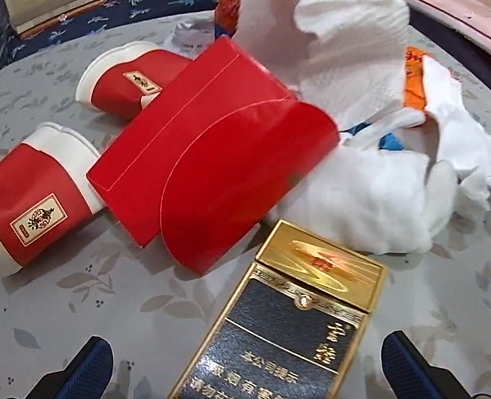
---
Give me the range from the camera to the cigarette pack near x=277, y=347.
11.6 cm
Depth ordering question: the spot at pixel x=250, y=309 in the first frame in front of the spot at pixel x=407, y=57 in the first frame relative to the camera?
yes
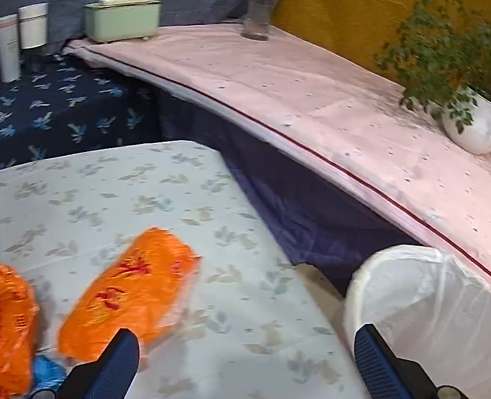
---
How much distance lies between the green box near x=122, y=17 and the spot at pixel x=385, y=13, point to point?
76.5 cm
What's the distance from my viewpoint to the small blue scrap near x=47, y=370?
18.1 cm
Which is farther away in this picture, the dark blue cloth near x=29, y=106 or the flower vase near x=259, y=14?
the flower vase
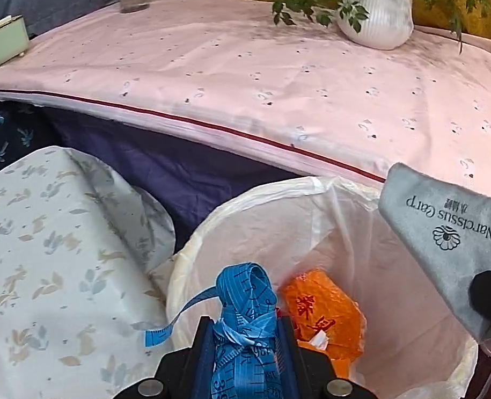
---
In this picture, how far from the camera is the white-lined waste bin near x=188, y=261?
25.2 cm
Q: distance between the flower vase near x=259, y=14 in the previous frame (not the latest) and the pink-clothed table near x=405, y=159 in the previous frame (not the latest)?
77.2 cm
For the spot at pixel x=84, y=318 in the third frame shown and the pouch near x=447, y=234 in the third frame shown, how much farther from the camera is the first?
9.1 cm
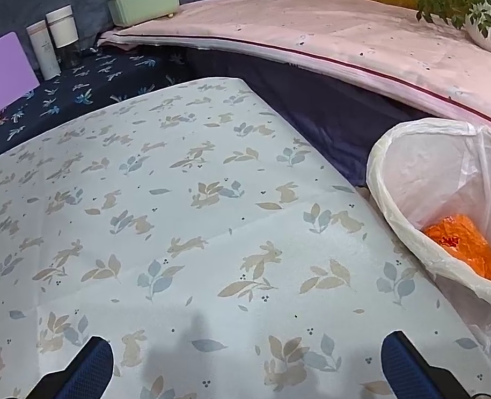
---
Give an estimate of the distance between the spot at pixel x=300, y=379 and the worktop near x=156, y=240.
14.7 cm
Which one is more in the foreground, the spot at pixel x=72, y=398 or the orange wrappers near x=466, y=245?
the spot at pixel x=72, y=398
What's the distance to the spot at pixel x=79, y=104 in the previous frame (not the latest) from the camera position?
43.8 cm
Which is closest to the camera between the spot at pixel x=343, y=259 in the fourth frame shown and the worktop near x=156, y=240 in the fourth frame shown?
the spot at pixel x=343, y=259 in the fourth frame shown
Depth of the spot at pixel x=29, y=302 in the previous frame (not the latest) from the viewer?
23.5 cm
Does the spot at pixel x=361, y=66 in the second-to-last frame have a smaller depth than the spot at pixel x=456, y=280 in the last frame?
no
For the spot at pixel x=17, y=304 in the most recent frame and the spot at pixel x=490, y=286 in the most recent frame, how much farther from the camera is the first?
4.8 cm
